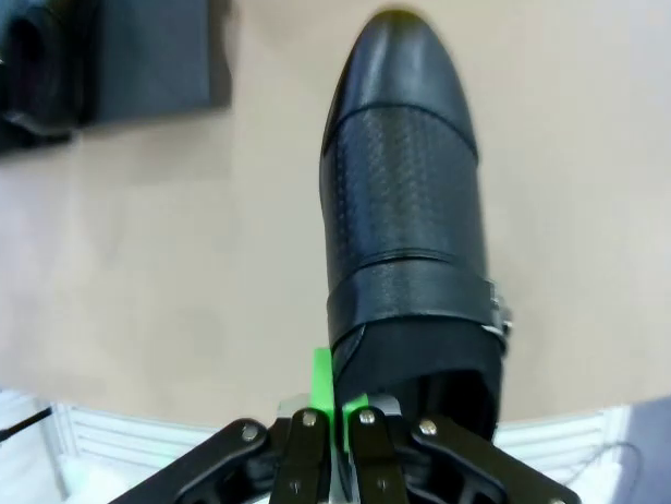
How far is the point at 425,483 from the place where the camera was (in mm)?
101

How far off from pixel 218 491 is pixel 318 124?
0.361 meters

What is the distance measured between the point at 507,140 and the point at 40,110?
0.471m

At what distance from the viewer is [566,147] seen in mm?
372

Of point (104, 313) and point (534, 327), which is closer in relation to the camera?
point (534, 327)

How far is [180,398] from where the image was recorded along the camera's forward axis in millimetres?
417

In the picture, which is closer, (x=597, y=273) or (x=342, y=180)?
(x=342, y=180)

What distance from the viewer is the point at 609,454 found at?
1.650 ft

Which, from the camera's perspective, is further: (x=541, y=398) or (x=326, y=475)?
(x=541, y=398)

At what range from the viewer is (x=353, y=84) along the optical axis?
0.577 feet

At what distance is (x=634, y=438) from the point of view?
0.624 meters

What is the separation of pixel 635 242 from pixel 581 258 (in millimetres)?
83

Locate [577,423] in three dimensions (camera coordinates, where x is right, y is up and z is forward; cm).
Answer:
(39.1, -27.4, 51.1)

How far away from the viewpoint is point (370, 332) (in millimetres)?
132

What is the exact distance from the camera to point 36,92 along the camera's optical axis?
281mm

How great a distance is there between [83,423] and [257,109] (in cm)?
64.3

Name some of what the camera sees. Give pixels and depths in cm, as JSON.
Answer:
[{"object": "stand", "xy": [148, 57], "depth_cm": 33.2}]

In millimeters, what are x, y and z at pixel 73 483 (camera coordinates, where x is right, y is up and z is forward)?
(-533, -467, 576)
